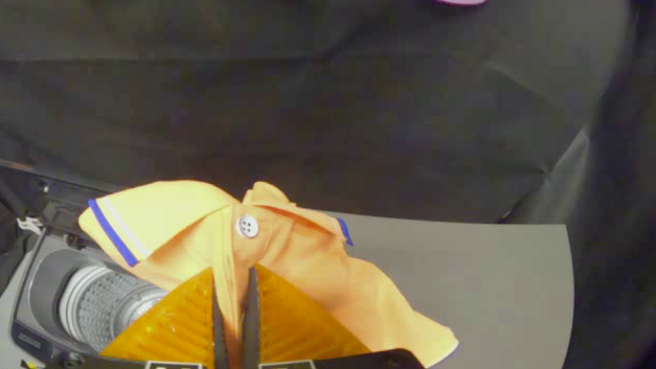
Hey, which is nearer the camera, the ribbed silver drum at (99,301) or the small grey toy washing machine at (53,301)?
small grey toy washing machine

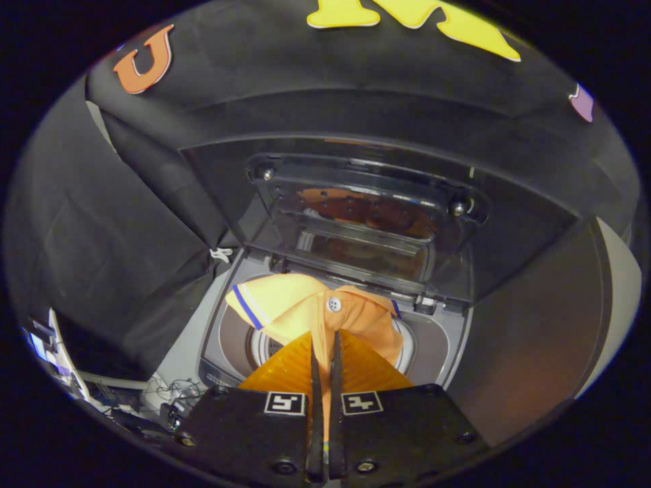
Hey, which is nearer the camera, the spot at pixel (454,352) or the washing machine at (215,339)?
spot at pixel (454,352)

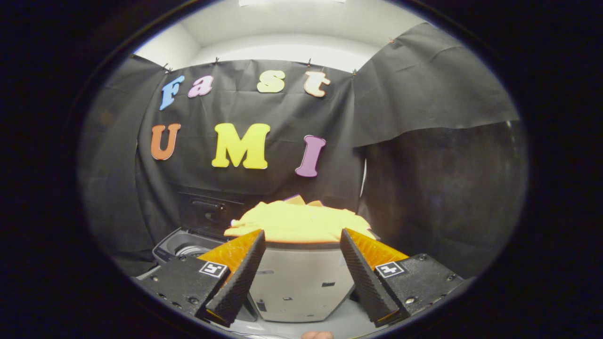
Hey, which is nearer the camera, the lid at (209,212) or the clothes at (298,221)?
clothes

